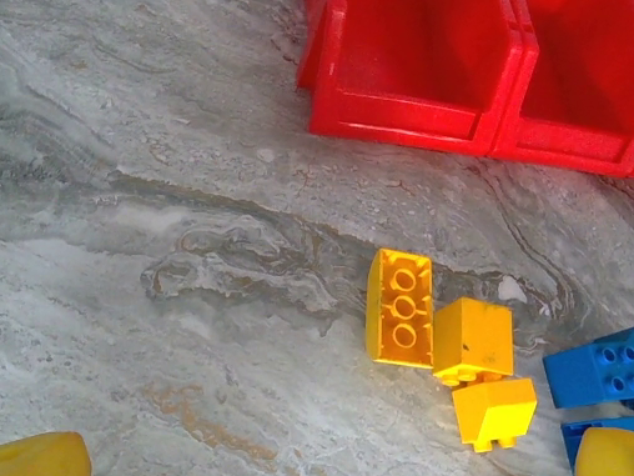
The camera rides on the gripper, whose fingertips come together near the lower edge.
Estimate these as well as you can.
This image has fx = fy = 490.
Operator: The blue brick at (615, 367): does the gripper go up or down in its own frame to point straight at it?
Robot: Down
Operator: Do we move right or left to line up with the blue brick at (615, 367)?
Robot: Right
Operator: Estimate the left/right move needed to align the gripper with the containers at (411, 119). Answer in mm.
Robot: Right 49 millimeters
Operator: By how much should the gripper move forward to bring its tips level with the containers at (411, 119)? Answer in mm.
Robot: Approximately 240 millimeters
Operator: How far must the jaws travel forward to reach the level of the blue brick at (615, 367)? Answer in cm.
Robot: Approximately 15.8 centimeters
